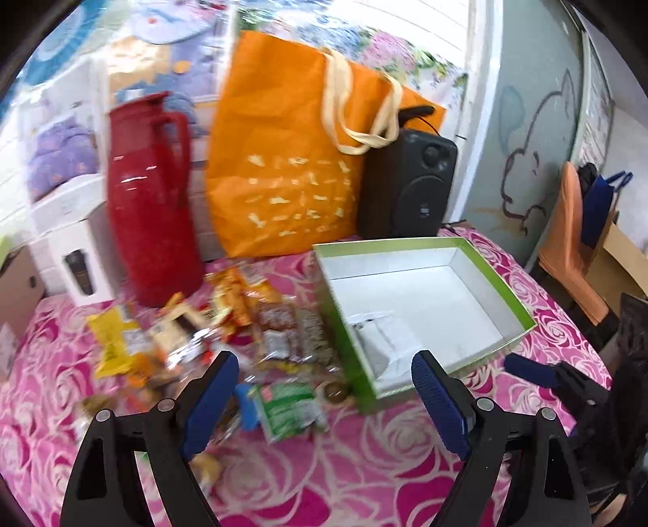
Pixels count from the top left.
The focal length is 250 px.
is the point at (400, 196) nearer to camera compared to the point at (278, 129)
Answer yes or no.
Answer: no
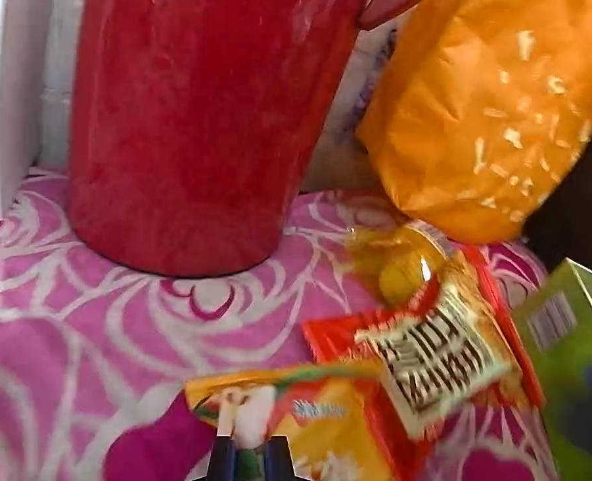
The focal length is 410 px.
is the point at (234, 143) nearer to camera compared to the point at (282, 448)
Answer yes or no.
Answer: no
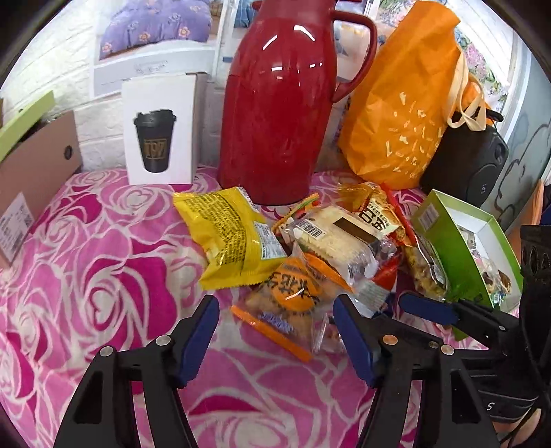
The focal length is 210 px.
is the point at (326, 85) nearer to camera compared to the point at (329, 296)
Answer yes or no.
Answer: no
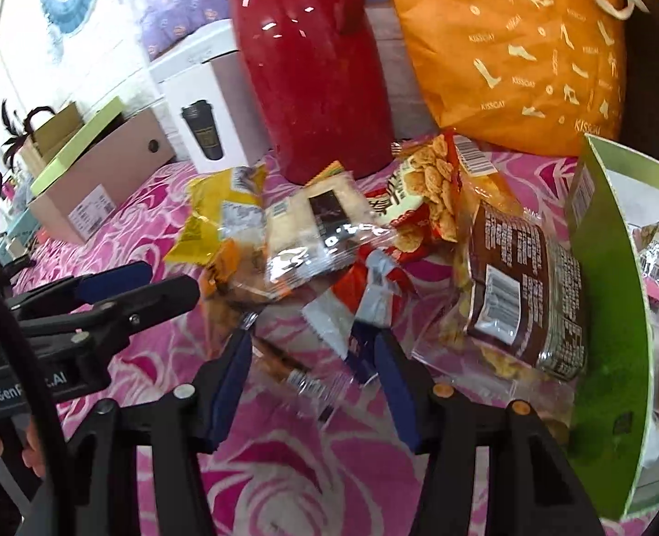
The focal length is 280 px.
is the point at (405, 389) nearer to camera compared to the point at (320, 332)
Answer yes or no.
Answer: yes
